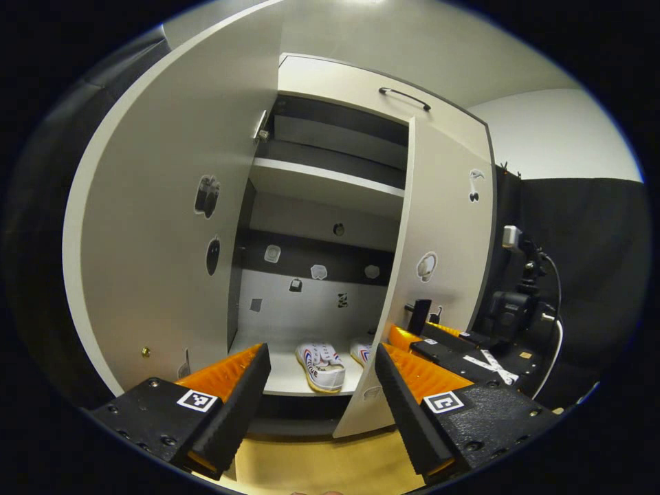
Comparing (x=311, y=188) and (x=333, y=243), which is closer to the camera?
(x=311, y=188)

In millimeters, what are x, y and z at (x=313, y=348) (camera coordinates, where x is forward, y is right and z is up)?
(447, -37, -258)

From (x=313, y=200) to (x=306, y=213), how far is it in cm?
4.7

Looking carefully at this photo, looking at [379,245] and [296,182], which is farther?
[379,245]

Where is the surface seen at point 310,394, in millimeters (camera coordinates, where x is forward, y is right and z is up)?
(325, -35, -315)

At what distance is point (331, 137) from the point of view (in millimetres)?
444

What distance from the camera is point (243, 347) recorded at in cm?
44.1

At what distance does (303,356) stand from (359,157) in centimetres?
57.5

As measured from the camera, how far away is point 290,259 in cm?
56.1

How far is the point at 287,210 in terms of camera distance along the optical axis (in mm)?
548

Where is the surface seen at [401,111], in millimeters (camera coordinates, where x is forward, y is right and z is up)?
(313, 133, 283)

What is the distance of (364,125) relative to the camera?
35.5 cm

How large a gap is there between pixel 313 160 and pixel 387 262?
15.19 inches

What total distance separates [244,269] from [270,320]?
0.582ft

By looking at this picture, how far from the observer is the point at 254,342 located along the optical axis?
1.577 feet

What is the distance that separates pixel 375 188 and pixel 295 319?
44.8cm

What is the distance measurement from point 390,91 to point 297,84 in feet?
0.576

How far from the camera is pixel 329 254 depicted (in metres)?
0.582

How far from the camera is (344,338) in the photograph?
1.985ft

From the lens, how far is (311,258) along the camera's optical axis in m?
0.573

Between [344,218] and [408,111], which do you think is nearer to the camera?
[408,111]
